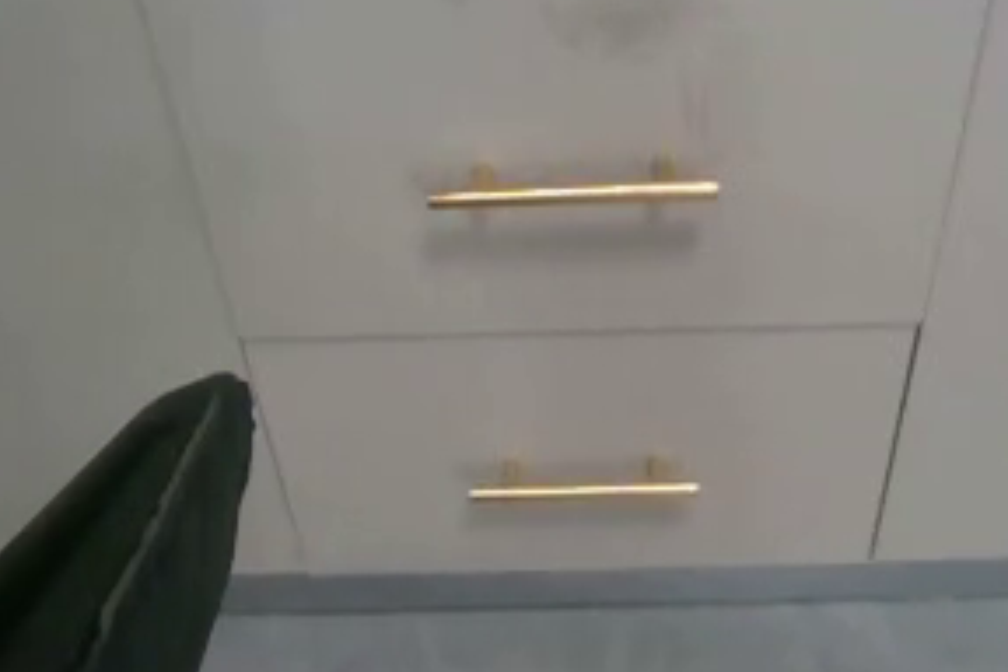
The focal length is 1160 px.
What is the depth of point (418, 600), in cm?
83.7
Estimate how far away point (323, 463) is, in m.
0.683
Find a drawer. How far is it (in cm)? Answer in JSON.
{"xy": [750, 411], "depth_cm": 66.4}
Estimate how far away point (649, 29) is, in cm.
50.7
